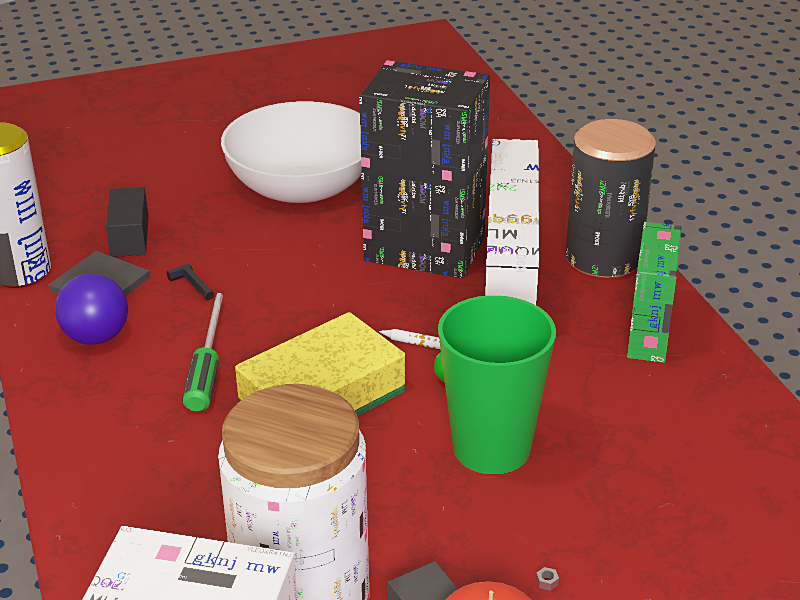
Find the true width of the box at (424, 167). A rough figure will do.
around 108 millimetres

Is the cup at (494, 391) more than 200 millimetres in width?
no

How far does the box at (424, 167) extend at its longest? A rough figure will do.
around 174 millimetres

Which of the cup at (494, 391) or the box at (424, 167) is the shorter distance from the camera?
the cup

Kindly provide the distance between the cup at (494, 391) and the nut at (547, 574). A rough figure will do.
around 124 millimetres

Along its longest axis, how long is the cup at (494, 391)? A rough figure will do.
around 125 millimetres

